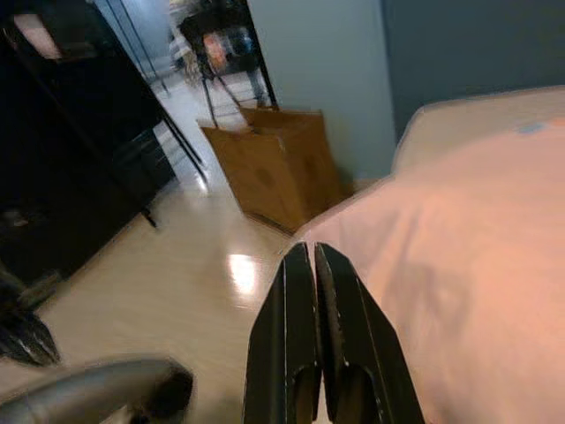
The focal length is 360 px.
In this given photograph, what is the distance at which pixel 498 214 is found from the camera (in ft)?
0.844

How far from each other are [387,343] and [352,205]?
27.8cm

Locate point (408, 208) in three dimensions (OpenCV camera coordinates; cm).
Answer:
(10.5, -0.2, 30.4)

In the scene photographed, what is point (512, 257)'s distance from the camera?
0.737 ft

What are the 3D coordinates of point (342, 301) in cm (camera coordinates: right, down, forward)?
(1.3, 2.0, 7.8)

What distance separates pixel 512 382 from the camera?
17.7 cm

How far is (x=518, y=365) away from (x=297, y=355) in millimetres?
168

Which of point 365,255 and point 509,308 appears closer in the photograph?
point 509,308

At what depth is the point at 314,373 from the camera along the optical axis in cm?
7.0

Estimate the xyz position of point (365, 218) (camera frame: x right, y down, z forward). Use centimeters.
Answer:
(7.5, 0.7, 32.7)

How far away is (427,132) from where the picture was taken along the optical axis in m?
0.859

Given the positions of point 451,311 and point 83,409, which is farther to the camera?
point 83,409

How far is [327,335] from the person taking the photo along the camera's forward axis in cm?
7.9

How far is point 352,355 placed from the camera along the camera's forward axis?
0.070 meters

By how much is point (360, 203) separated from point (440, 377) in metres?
0.178

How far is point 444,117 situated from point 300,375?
3.116 feet

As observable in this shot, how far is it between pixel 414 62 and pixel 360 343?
99.0 centimetres

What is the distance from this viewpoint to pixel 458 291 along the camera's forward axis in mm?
221

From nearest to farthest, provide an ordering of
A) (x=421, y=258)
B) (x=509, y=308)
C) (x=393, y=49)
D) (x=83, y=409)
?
(x=509, y=308) → (x=421, y=258) → (x=83, y=409) → (x=393, y=49)

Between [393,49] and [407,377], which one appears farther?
[393,49]

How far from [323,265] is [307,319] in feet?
0.053

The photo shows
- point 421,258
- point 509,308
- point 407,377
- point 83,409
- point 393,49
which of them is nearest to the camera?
point 407,377

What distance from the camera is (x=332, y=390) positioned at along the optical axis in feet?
0.236
